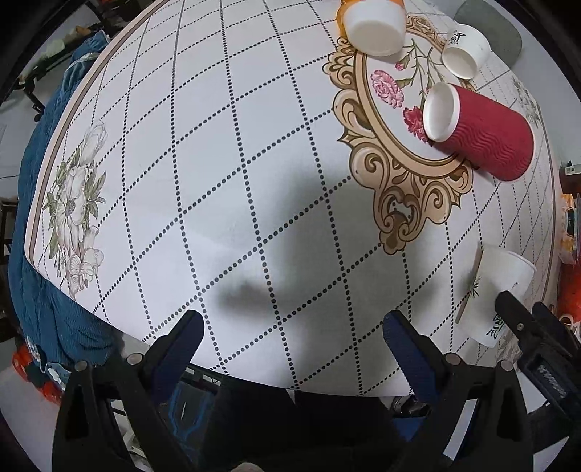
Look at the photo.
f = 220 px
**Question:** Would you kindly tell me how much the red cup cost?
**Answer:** I'm sorry, but I can't tell its price from the photo.

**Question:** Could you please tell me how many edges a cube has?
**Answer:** 12 edges

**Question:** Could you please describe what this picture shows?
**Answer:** A black gripper is held over a round table with a white, diamond-patterned covering, with several cups lying near the right side and a blue cloth hanging at the left.

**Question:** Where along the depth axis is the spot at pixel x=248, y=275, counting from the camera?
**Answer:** ~16.7cm.

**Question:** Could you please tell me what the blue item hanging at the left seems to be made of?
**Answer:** Fabric

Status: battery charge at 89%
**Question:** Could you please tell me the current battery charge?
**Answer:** 89%

